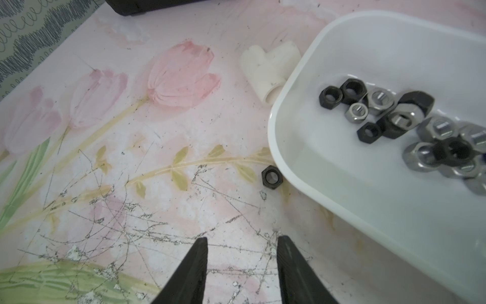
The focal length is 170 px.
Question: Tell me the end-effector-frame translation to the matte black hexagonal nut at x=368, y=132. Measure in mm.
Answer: 135 mm to the right, 22 mm up, 108 mm forward

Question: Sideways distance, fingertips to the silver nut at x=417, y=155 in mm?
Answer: 171 mm to the right

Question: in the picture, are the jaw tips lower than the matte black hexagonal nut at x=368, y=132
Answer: yes

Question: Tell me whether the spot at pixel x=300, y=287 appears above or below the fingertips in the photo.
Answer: below

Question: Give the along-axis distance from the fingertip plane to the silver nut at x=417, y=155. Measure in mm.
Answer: 84 mm

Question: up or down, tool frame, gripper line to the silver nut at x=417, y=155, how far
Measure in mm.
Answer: 9 mm up

